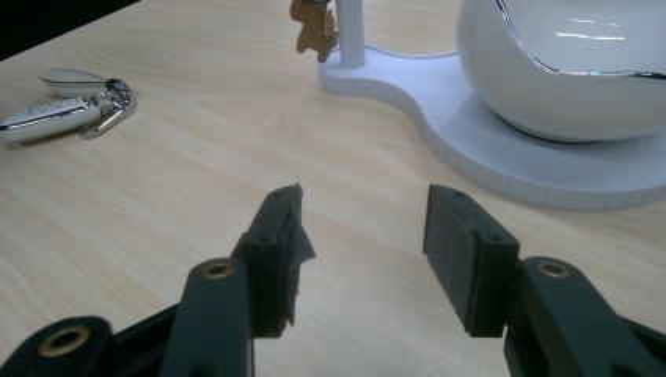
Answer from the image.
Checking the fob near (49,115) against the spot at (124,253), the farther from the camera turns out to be the fob near (49,115).
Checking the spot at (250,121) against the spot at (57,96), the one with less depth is the spot at (250,121).
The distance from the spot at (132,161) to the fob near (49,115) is eight centimetres.
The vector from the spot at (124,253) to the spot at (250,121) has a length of thirteen centimetres.
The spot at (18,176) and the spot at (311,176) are twenty-one centimetres apart.
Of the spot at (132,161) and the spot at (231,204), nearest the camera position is the spot at (231,204).
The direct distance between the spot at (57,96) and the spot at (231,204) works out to twenty-four centimetres.
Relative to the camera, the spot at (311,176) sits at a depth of twenty-two centimetres.
